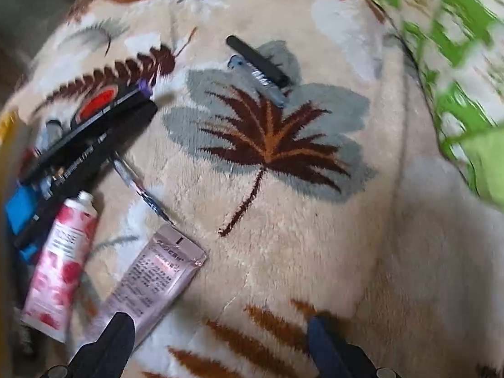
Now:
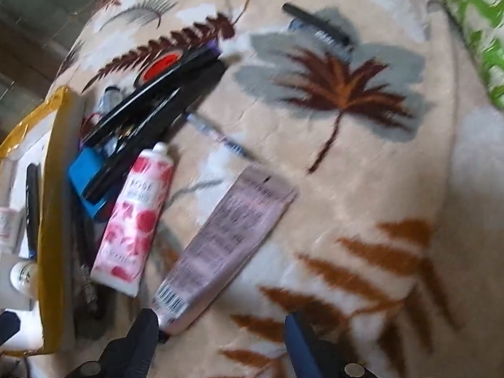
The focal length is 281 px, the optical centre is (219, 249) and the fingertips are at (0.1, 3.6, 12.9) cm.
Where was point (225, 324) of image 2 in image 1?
out of view
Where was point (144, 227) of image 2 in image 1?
[68, 278]
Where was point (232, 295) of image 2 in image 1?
[143, 354]
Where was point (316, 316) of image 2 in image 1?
out of view
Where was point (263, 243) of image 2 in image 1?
[172, 308]
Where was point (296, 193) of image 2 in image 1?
[207, 257]
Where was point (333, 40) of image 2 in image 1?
[269, 81]
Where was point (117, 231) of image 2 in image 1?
[44, 280]
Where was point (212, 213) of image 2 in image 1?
[127, 272]
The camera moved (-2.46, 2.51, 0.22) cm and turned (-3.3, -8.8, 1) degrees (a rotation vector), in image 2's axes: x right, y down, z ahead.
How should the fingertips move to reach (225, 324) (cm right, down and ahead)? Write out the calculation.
Same point in image 1: out of view, so can't triangulate
Estimated depth ~ 14.7 cm
Right of the camera = (x - centre x) * depth / focal length = (225 - 219) * 14.7 / 281 = 0.3 cm
Down from the camera = (y - centre y) * depth / focal length = (324 - 249) * 14.7 / 281 = 3.9 cm
Offset = (right, down, depth) - fingertips = (0.3, 3.9, 14.7) - (0.1, 3.6, 12.9) = (0.2, 0.3, 1.8) cm
If I closed now, would that point be between the fingertips? no
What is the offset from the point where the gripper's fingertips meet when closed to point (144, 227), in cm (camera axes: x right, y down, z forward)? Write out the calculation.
Same point in image 1: (68, 278)
Lens distortion: too large to triangulate
Estimated depth ~ 17.9 cm
Right of the camera ~ -4.9 cm
Down from the camera ~ -1.5 cm
Offset = (right, down, depth) - fingertips = (-4.9, -1.5, 17.9) - (0.1, 3.6, 12.9) = (-5.0, -5.1, 5.0) cm
If I closed now, would that point be between the fingertips? no
